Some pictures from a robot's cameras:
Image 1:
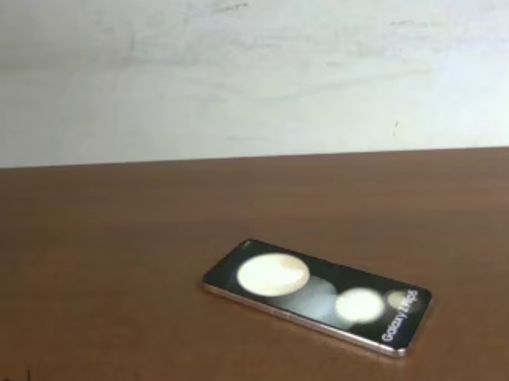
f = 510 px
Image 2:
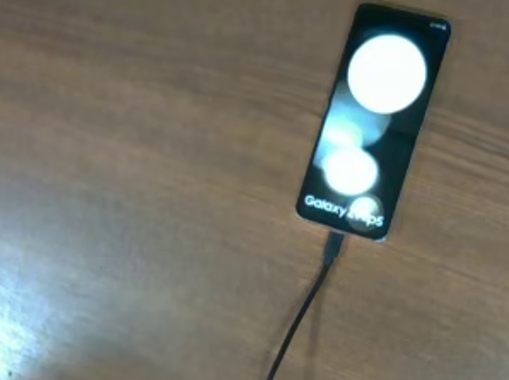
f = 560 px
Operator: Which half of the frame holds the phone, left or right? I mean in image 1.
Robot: Right.
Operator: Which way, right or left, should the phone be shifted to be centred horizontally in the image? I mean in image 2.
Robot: Left.
